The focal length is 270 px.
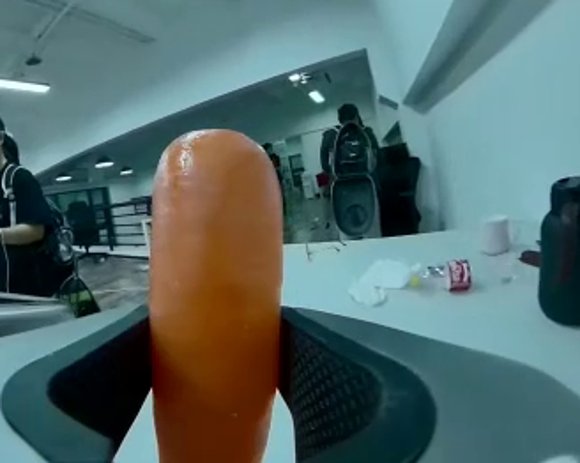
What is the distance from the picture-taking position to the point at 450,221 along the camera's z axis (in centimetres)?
200.0

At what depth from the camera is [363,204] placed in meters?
1.879

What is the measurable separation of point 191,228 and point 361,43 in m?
2.868

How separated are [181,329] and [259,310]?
26 millimetres

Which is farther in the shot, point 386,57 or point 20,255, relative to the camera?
point 386,57

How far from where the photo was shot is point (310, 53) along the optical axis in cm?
237.3

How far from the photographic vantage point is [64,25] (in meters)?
1.714

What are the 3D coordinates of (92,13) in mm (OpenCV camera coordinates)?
(-2053, -2365, 1768)

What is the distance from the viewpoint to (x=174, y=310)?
0.268 ft

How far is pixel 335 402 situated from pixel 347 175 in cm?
184.5

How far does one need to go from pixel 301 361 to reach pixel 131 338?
5.5cm

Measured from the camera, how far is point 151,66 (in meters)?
2.815

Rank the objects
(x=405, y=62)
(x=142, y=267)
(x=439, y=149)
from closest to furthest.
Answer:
1. (x=405, y=62)
2. (x=439, y=149)
3. (x=142, y=267)

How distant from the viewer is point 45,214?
77.0cm

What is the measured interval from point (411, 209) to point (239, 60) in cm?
229.8

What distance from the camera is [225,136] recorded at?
85mm

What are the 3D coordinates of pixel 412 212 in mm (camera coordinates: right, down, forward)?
(956, -119, 2109)

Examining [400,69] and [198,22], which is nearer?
[400,69]

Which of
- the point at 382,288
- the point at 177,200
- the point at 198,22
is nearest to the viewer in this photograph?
the point at 177,200

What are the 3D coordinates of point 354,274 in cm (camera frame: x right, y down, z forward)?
(17.7, 11.9, 76.6)

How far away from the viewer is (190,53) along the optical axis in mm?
2666

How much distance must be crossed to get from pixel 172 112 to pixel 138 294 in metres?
2.260

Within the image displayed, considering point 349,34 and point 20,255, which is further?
point 349,34
